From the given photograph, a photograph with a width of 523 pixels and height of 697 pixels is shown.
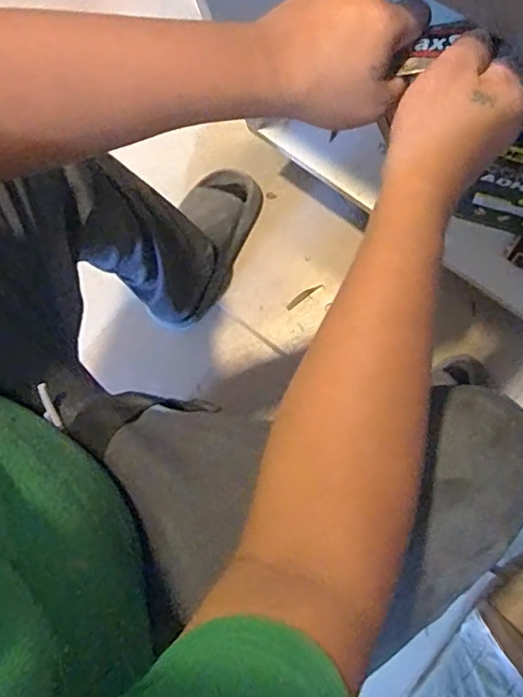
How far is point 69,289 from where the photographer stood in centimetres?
60.7

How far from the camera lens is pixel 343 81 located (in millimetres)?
321

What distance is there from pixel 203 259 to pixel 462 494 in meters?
0.60

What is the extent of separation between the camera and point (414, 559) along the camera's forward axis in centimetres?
32.7

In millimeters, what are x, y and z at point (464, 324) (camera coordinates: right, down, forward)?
(335, -42, 838)

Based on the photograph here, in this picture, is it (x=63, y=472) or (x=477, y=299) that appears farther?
(x=477, y=299)

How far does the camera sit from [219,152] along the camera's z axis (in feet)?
3.23

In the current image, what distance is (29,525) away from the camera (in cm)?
30.6

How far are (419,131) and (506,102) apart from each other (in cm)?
5.5

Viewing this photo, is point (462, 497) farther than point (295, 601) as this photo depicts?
Yes

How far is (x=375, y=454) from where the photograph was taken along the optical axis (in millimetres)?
281

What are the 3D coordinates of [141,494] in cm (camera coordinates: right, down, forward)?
(-7.5, 9.6, 39.7)

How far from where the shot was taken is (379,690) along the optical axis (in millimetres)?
816

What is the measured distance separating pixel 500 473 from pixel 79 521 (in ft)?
0.82

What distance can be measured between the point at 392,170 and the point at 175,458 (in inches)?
9.50

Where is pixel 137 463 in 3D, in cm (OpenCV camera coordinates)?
(-7.9, 7.6, 40.3)

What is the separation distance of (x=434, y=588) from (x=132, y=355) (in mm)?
714

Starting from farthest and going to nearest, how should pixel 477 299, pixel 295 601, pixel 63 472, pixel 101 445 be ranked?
pixel 477 299 > pixel 101 445 > pixel 63 472 > pixel 295 601

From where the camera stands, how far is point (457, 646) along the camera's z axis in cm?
70.6

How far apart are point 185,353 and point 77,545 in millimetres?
640

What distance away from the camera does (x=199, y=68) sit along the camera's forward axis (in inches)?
12.12

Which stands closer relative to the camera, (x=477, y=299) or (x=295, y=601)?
(x=295, y=601)

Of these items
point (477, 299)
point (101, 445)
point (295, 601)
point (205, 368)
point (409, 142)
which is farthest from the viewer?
point (205, 368)
